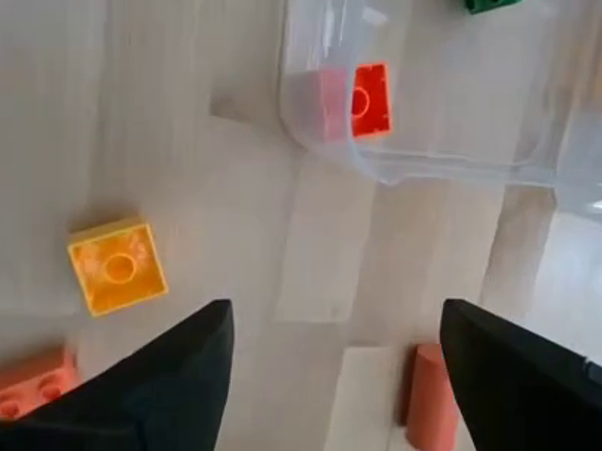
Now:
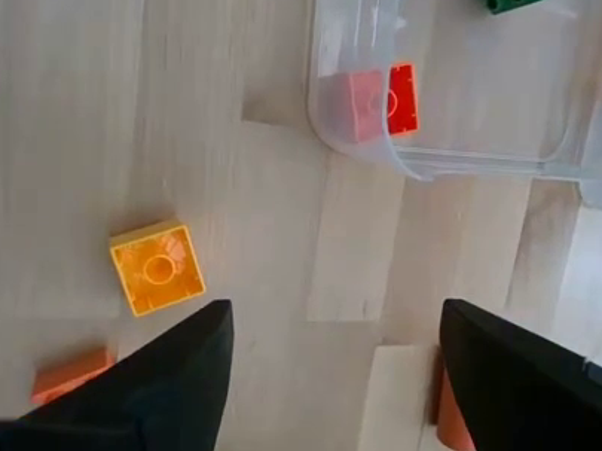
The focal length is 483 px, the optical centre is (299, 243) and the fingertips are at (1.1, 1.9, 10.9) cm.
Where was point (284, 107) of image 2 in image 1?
[254, 105]
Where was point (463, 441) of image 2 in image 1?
[433, 443]
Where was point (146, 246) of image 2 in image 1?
[106, 244]
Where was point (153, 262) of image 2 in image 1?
[114, 261]
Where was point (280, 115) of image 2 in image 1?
[249, 112]
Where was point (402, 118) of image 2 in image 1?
[373, 118]
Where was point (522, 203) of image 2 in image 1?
[496, 206]
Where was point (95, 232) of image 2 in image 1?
[54, 230]
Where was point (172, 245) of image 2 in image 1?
[134, 244]
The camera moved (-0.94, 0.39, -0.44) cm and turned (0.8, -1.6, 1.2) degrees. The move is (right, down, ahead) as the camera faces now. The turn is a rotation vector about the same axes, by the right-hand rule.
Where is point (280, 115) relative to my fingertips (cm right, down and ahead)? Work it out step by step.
In image 1: (249, 112)
Lens distortion: small
With the camera's turn undone = (249, 112) rotated by (-0.8, 1.6, -1.2) degrees = (260, 120)
Parallax in x = 260 - 280 = -20 px
Pixels from centre = 260 - 299 = -39 px
Depth = (focal length * move right - pixels from centre * move ahead) / parallax = (483 * (-0.94) - (-39) * (-0.44)) / (-20) = (-454.02 - 17.16) / (-20) = -471.18 / (-20) = 23.6 cm
Right of the camera = (x - centre x) * depth / focal length = (280 - 299) * 23.6 / 483 = -0.9 cm
Down from the camera = (y - centre y) * depth / focal length = (115 - 243) * 23.6 / 483 = -6.3 cm
Offset = (right, down, depth) - fingertips = (-0.9, -6.3, 23.6) - (1.1, 1.9, 10.9) = (-2.0, -8.2, 12.7) cm
Between the fingers? no
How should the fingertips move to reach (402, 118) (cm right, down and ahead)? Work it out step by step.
In image 1: (373, 118)
Lens distortion: small
With the camera's turn undone = (373, 118) rotated by (-0.8, 1.6, -1.2) degrees = (384, 123)
Parallax in x = 384 - 402 = -18 px
Pixels from centre = 384 - 299 = 85 px
Depth = (focal length * move right - pixels from centre * move ahead) / parallax = (483 * (-0.94) - 85 * (-0.44)) / (-18) = (-454.02 - (-37.4)) / (-18) = -416.62 / (-18) = 23.1 cm
Right of the camera = (x - centre x) * depth / focal length = (402 - 299) * 23.1 / 483 = 4.9 cm
Down from the camera = (y - centre y) * depth / focal length = (118 - 243) * 23.1 / 483 = -6.0 cm
Offset = (right, down, depth) - fingertips = (4.9, -6.0, 23.1) - (1.1, 1.9, 10.9) = (3.8, -7.9, 12.2) cm
Between the fingers? no
